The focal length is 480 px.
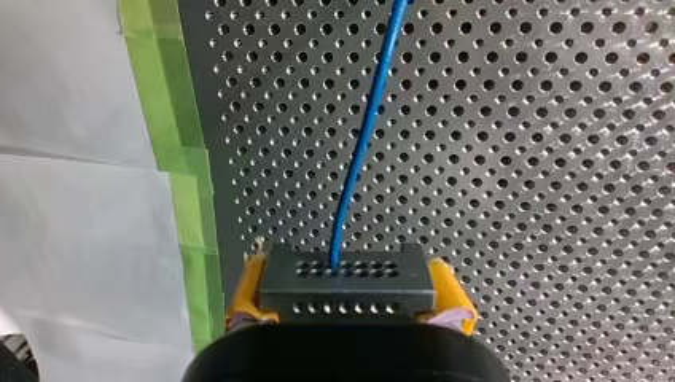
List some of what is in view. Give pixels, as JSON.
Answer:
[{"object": "cable", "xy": [362, 150]}, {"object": "connector", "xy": [347, 280]}]

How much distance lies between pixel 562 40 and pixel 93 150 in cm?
40.4

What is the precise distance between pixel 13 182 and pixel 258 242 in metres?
0.261

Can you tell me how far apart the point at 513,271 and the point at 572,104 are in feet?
0.510

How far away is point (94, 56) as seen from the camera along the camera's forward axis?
39.9cm

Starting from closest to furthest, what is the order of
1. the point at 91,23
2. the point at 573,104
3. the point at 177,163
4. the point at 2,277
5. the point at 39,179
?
the point at 573,104
the point at 91,23
the point at 177,163
the point at 39,179
the point at 2,277

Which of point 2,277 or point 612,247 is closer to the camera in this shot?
point 612,247

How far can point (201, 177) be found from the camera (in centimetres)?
43.8

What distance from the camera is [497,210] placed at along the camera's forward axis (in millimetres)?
404

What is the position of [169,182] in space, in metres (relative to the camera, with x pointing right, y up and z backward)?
(-0.158, 0.021, -0.447)

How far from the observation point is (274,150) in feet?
1.350

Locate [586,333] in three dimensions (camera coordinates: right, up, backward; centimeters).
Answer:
(23.1, -12.1, -45.1)

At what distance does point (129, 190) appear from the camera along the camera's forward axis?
0.463m

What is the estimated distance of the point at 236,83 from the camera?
1.282 feet

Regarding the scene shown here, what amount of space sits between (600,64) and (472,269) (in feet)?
0.647

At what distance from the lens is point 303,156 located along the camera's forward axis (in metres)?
0.410

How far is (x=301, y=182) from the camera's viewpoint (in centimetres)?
42.6

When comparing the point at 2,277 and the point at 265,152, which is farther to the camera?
the point at 2,277
